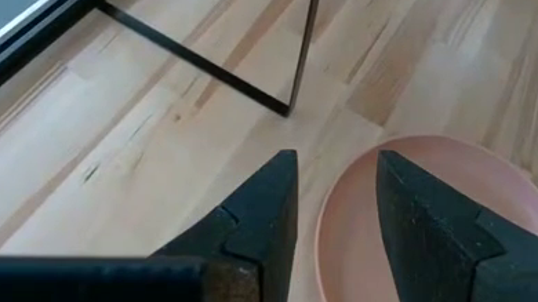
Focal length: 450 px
Seen from the gripper's frame, the fingertips reach the terracotta plate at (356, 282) by moving 0.026 meters right, 0.169 meters down and 0.145 meters forward.
